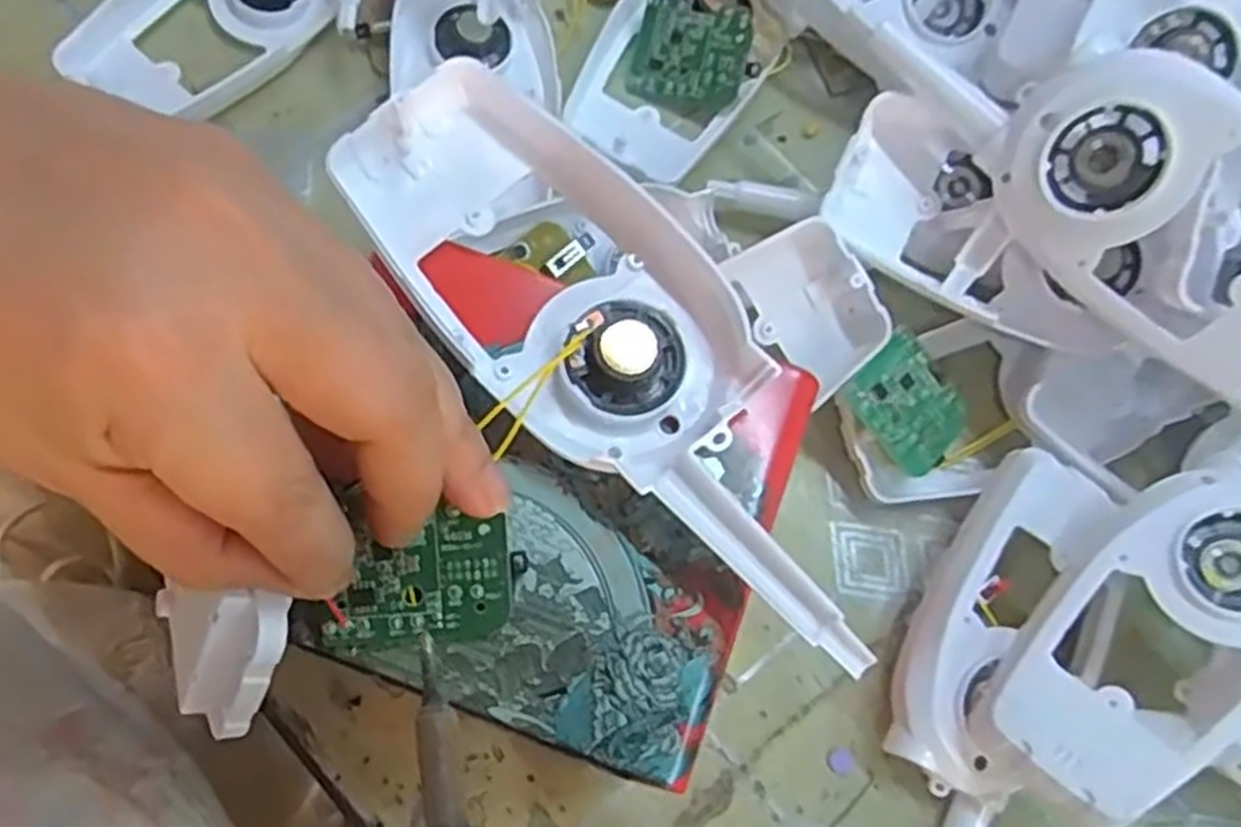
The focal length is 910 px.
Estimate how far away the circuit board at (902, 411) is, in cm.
30.0
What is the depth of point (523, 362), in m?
0.208
